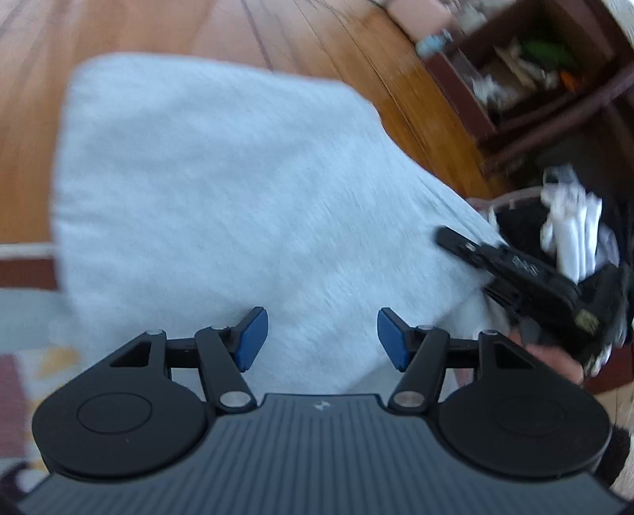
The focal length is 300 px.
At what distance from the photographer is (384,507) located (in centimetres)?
3.5

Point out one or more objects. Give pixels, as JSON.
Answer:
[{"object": "wooden floor", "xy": [31, 130]}, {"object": "light grey folded garment", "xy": [237, 186]}, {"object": "striped rug", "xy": [23, 272]}]
